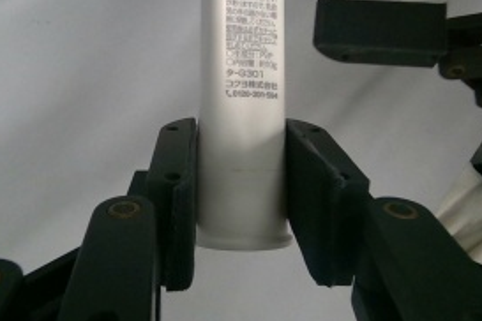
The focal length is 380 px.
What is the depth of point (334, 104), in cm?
21.3
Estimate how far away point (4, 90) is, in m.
0.149
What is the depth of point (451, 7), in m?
0.260
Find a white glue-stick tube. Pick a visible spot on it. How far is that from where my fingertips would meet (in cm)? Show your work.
Where the fingertips would meet: pixel (248, 155), depth ≈ 11.2 cm
White glue-stick tube: pixel (241, 136), depth ≈ 9.7 cm
Ahead = object depth − fingertip depth = 9.7 − 11.2 = -1.5 cm
Right of the fingertips ≈ -0.3 cm
Down from the fingertips ≈ -0.5 cm
Distance = √(ahead² + right² + down²) = √((-1.5)² + (-0.3)² + (-0.5)²) = 1.6 cm
